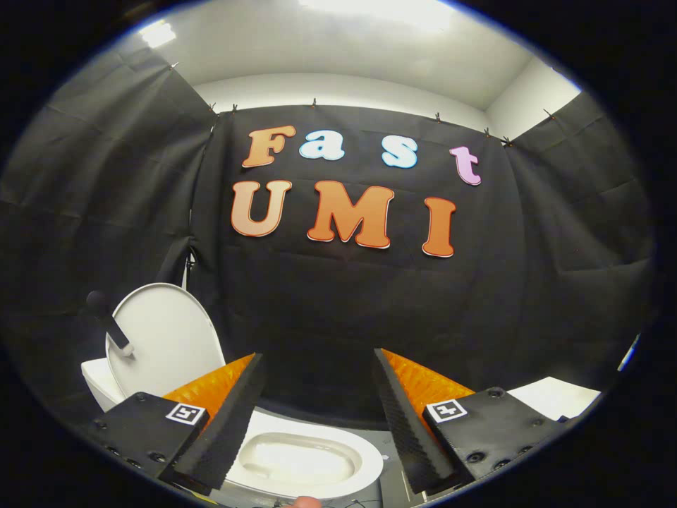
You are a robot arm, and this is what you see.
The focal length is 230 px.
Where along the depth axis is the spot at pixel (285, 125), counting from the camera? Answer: 125.7 cm
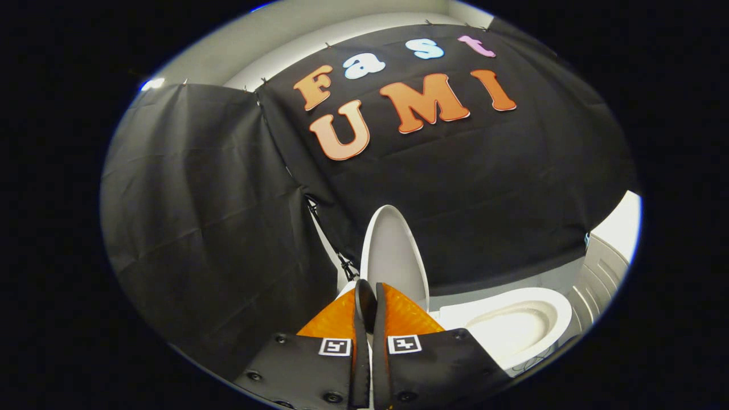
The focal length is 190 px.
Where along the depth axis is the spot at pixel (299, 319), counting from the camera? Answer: 79.4 cm
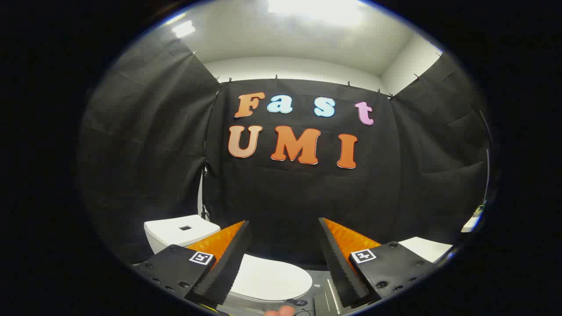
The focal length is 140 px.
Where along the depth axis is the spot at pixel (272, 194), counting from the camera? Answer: 121.6 cm
